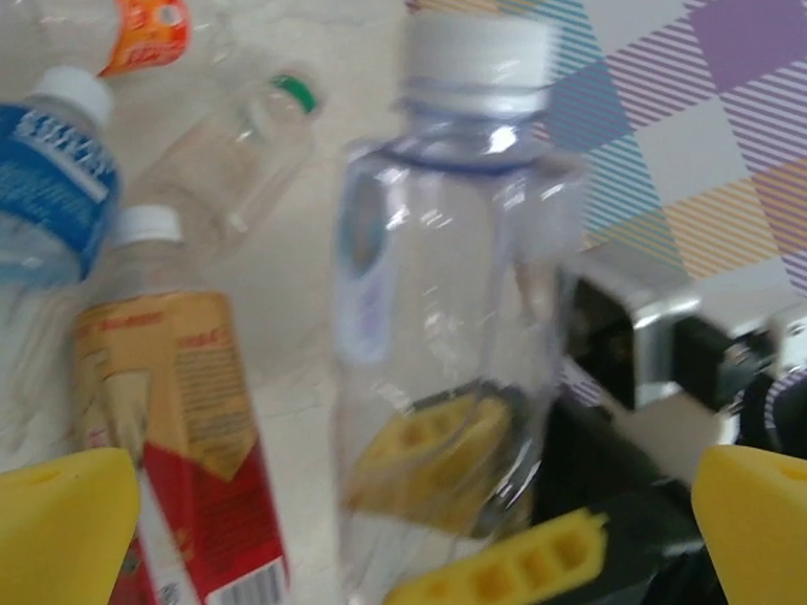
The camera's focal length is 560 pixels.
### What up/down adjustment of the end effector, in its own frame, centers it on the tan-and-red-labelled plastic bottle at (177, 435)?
Go 7.6 centimetres down.

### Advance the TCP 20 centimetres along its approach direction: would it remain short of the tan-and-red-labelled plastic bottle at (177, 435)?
no

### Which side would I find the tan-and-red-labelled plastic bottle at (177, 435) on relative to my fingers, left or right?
Hmm, left.

